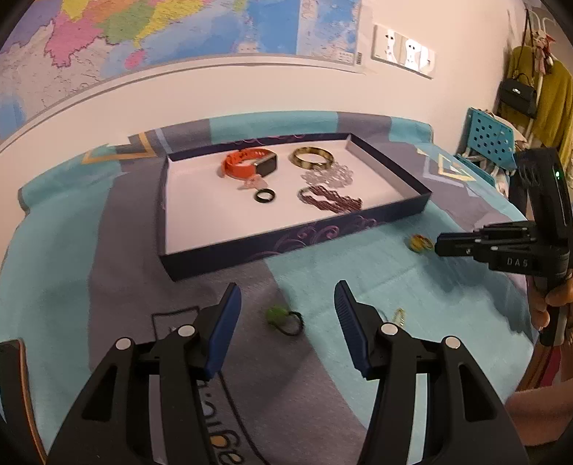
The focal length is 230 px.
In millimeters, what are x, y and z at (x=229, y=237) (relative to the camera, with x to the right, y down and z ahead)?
(-51, 5, 199)

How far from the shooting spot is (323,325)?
148mm

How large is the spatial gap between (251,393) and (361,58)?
0.55 m

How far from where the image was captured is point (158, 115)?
29.0 cm

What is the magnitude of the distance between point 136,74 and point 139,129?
9.7 centimetres

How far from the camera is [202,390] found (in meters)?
0.11

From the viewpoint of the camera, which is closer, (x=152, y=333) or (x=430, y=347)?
(x=430, y=347)

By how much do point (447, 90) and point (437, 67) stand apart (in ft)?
0.35

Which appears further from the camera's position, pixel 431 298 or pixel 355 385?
pixel 431 298

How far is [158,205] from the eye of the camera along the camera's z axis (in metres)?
0.18

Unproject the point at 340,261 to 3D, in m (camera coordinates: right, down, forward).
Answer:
(0.047, 0.025, 0.191)

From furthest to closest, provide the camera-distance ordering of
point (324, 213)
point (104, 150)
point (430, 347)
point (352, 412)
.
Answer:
point (104, 150) → point (324, 213) → point (352, 412) → point (430, 347)

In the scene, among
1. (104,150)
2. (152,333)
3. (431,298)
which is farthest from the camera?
(104,150)

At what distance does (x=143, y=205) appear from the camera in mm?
224

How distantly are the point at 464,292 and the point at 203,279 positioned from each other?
0.797 ft

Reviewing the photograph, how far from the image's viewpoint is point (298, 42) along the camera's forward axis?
292 mm

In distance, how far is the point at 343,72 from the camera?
36.2 cm

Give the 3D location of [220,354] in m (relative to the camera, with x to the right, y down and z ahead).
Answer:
(-0.026, 0.048, 0.076)

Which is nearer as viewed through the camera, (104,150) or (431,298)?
(431,298)

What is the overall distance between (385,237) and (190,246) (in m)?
0.19

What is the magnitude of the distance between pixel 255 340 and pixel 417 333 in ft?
0.40

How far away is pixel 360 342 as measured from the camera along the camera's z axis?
0.221 feet

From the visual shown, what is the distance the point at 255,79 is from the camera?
319mm
